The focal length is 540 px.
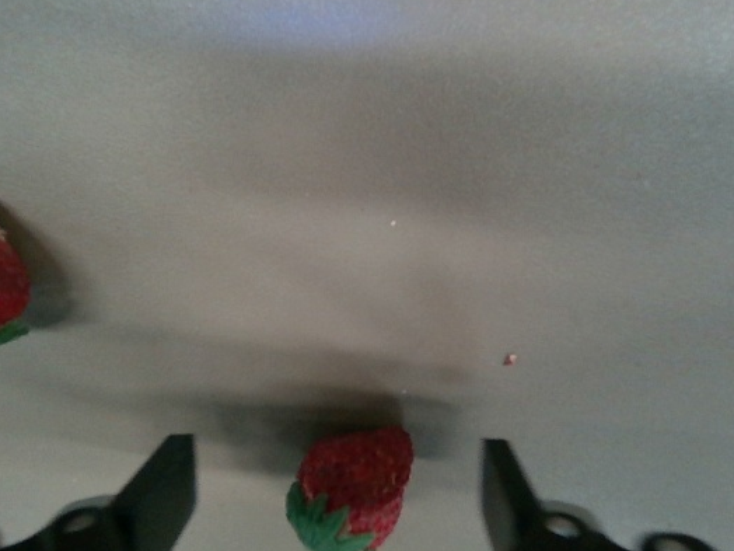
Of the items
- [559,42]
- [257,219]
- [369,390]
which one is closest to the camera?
[559,42]

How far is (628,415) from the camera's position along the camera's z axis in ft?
0.520

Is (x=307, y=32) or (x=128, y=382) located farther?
(x=128, y=382)

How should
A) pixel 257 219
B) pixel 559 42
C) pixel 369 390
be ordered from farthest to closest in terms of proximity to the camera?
pixel 369 390 > pixel 257 219 > pixel 559 42

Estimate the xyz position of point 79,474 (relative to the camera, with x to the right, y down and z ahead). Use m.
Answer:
(-0.091, 0.063, 0.174)

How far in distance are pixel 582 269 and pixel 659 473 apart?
3.09 inches

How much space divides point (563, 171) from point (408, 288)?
0.157 feet

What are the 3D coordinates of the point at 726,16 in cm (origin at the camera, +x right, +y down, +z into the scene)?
(7.6, -5.5, 11.1)

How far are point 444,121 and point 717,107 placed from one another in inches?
2.44

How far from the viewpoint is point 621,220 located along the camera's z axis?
13.2 centimetres

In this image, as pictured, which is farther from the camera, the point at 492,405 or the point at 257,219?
the point at 492,405

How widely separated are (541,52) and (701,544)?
0.334 ft

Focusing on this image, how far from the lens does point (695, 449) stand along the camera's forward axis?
0.536ft

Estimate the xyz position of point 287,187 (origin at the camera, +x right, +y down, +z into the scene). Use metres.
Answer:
(-0.019, -0.021, 0.130)

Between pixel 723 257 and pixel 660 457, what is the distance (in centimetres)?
6.8

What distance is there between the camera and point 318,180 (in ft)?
0.425

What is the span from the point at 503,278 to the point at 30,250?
0.122m

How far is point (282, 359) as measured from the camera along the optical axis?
0.153 m

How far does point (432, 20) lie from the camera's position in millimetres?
113

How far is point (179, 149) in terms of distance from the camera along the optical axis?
0.417 feet

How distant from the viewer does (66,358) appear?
0.154 metres

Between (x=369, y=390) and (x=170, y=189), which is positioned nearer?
(x=170, y=189)

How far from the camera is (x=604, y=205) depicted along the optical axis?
5.12 inches
